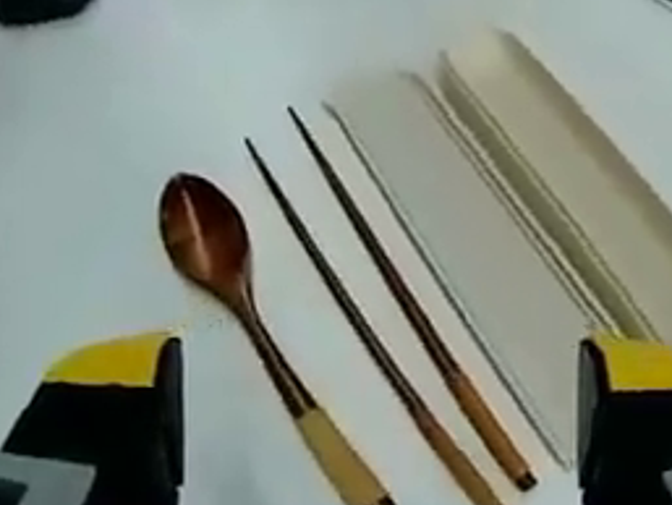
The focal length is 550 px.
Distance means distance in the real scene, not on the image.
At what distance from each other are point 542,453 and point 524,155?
14.8 cm

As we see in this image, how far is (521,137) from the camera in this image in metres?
0.272

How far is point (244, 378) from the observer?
0.236 metres

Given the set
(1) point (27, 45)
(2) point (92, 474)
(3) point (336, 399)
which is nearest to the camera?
(2) point (92, 474)

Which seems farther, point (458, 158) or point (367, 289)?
point (458, 158)

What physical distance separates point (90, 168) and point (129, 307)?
0.092 m

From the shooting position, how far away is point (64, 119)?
31.3 centimetres

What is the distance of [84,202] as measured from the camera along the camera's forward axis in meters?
0.282

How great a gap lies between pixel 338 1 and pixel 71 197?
223 millimetres

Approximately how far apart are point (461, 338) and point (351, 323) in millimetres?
48

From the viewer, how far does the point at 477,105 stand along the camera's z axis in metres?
0.286

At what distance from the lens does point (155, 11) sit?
1.181 feet

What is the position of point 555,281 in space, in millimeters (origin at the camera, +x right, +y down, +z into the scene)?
(102, 17, 247)

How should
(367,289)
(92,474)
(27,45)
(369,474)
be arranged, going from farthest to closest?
(27,45) → (367,289) → (369,474) → (92,474)

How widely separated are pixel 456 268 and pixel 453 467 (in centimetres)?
9.3

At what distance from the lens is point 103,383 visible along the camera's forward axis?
0.306 feet

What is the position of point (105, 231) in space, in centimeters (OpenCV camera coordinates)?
(-12.0, -0.6, 27.3)

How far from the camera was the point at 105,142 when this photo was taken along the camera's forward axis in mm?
302

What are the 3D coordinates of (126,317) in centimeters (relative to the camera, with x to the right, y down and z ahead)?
(-9.8, 3.5, 25.0)

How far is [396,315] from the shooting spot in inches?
9.74

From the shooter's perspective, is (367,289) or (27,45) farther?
(27,45)

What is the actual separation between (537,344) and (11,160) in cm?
30.7

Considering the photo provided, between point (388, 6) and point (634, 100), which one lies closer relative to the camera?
point (634, 100)
